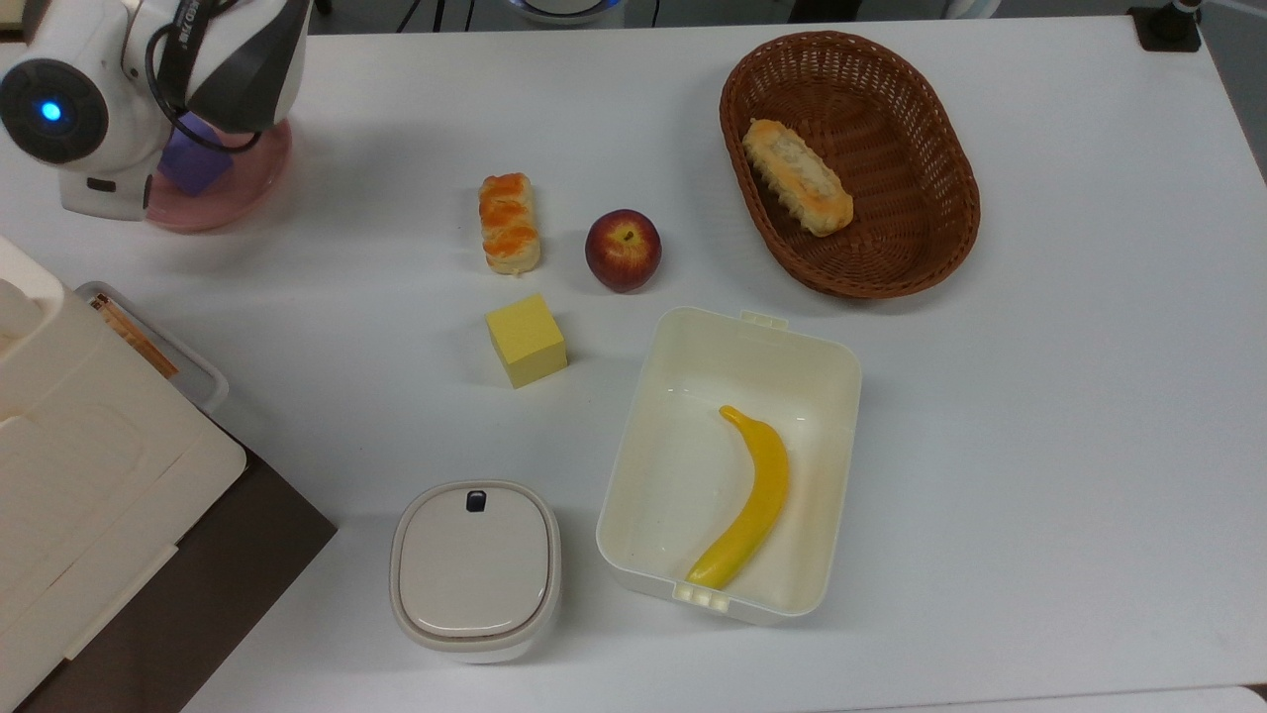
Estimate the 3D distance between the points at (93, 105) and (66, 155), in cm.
4.2
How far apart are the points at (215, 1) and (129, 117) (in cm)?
10.6
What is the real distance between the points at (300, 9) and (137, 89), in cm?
14.0
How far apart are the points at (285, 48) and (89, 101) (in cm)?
14.0
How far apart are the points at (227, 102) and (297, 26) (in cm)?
8.0
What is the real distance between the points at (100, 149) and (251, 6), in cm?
15.3
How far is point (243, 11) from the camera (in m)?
0.662
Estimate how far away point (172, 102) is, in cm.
83.5
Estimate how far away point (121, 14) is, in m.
0.625
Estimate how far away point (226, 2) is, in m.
0.660
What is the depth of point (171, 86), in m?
0.664
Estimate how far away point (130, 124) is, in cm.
64.4
